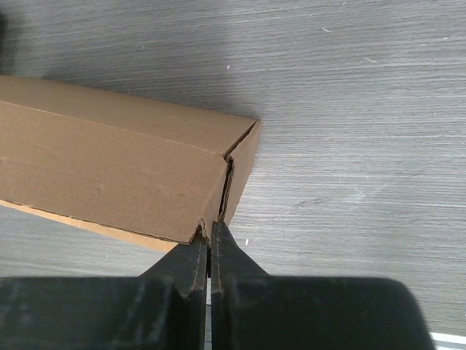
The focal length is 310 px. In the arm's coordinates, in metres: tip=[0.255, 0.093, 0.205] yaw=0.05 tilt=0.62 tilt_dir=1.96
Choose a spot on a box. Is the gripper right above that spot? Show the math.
Box: at (124, 167)
Spot straight below the gripper: (255, 154)
Gap right in the image ~ -0.039 m
Gap up in the image ~ 0.028 m, after correcting for the viewing angle (in raw pixels, the point is below the landing spot)
Image right, in the arm's axes = (cos(yaw), sin(yaw)) = (cos(0.05), sin(0.05)) = (0.999, 0.050)
Image up, in the arm's axes = (-sin(yaw), cos(yaw)) = (-0.050, 0.999)
Move = gap right * image right + gap up * image up = -0.039 * (0.999, 0.050) + 0.028 * (-0.050, 0.999) = (-0.040, 0.026) m
Goal = tip + move = (0.255, 0.093) + (-0.040, 0.026) = (0.215, 0.119) m
Distance to move = sqrt((-0.040)**2 + 0.026**2) = 0.048 m
Lined up (within 0.02 m)? 0.048 >= 0.02, so no
